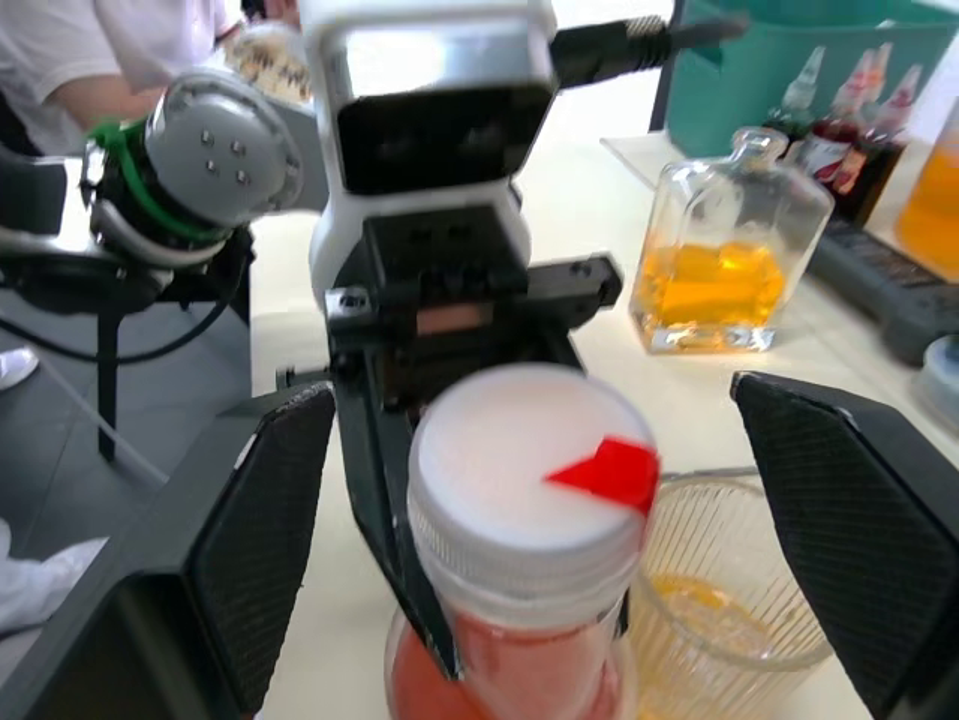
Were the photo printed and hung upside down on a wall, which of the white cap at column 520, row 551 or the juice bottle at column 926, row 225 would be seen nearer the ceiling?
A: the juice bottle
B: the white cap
B: the white cap
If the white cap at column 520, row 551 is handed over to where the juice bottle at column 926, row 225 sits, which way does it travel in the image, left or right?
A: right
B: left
A: right
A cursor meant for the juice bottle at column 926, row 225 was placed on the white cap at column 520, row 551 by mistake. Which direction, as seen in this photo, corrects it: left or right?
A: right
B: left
A: right
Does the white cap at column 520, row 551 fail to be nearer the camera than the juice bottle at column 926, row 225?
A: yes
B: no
B: no
